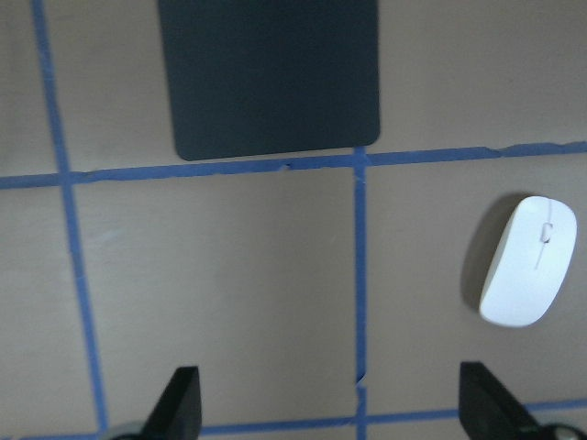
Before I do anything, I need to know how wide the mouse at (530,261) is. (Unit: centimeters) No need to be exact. Looks like 6 cm.
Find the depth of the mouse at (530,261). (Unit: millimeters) Roughly 341 mm.
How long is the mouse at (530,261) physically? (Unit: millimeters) 113 mm or so.
